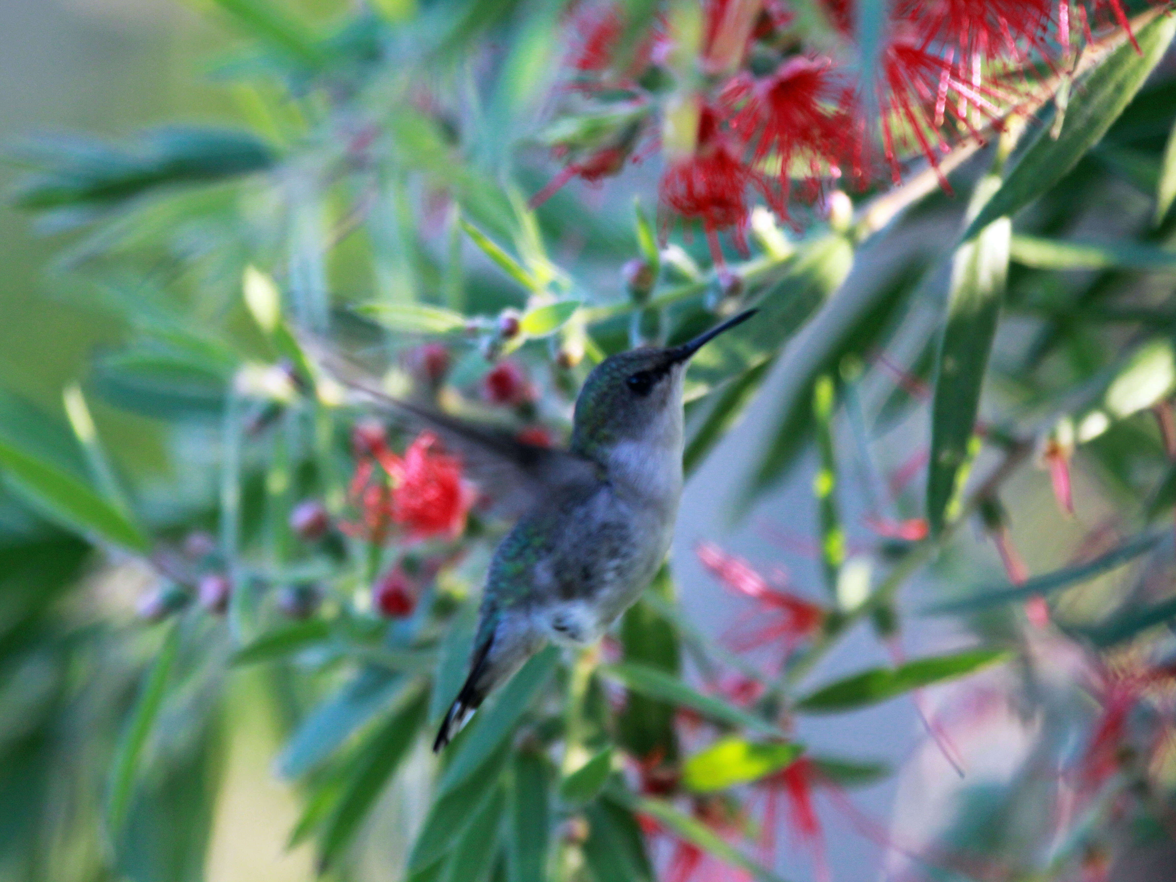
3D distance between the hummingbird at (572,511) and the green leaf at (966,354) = 7.0 centimetres.
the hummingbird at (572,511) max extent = 8.8 centimetres.
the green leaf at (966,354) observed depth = 28.9 centimetres.
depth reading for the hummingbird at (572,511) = 31.7 centimetres.
